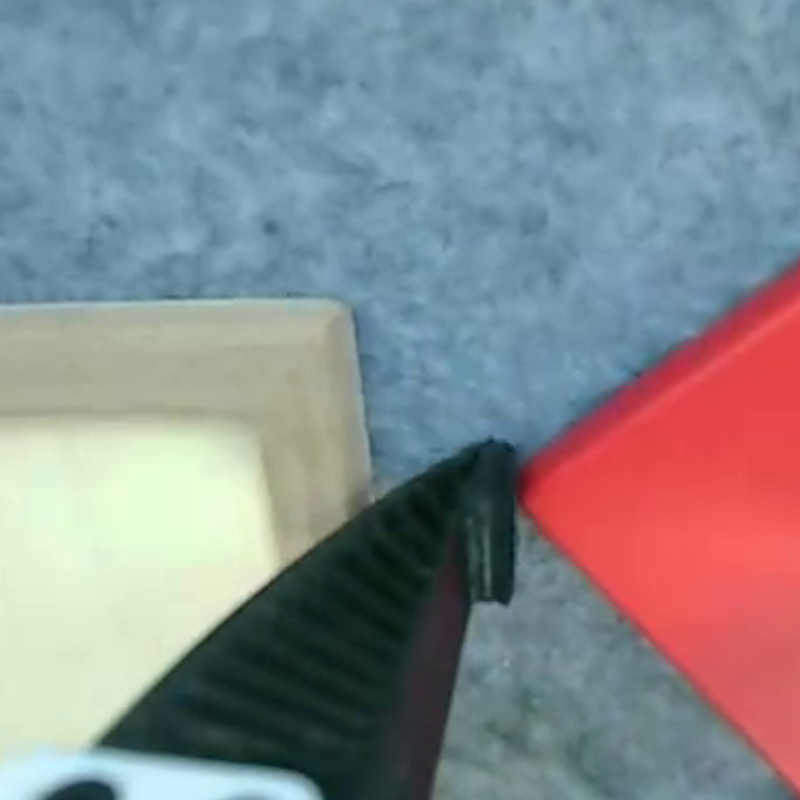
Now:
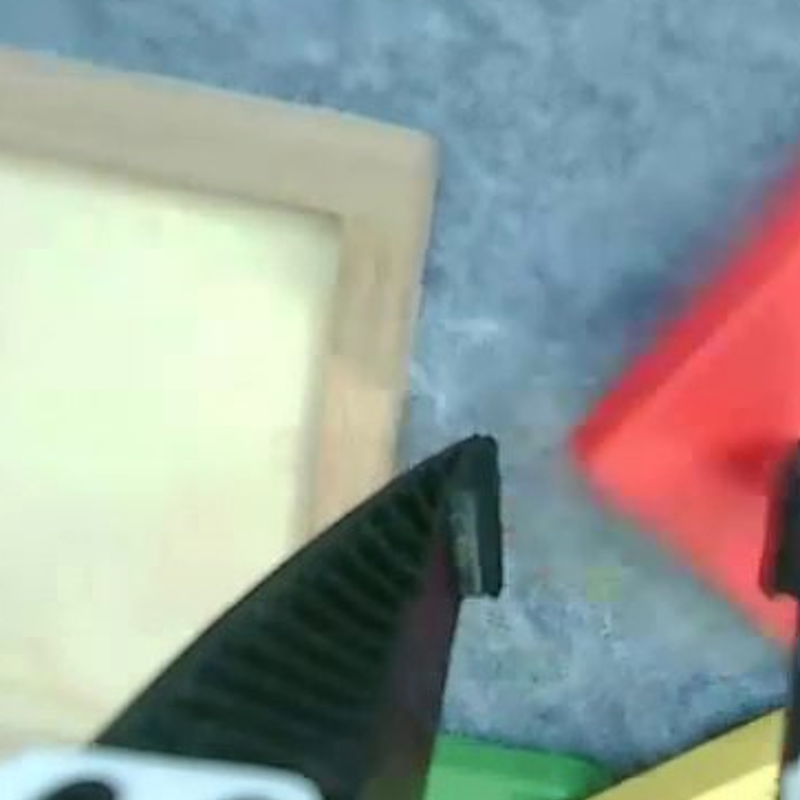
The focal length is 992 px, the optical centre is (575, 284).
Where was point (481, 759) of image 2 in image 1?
out of view
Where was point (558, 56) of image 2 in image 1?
[445, 180]
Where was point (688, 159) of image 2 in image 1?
[620, 257]
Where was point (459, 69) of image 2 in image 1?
[341, 221]
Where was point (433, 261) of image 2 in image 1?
[373, 428]
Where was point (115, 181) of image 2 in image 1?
[23, 420]
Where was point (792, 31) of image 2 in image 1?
[695, 92]
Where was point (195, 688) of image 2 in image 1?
on the gripper
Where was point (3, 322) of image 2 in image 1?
out of view
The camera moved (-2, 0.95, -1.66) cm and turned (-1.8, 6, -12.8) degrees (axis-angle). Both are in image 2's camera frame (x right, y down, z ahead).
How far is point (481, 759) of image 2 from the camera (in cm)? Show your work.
In image 1: out of view, so can't triangulate
Depth by eye ≈ 15.7 cm
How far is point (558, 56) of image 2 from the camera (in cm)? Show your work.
In image 1: (445, 180)
Lens distortion: small
With the camera's turn undone = (445, 180) rotated by (1.8, -6, 12.8) degrees = (368, 108)
Parallax in x = 368 - 558 = -190 px
Pixels from centre = 368 - 575 = -207 px
Depth = (focal length × move right - pixels from centre × move ahead) / parallax = (992 × (-2) - (-207) × (-1.66)) / (-190) = (-1984 - 343.62) / (-190) = -2327.62 / (-190) = 12.3 cm
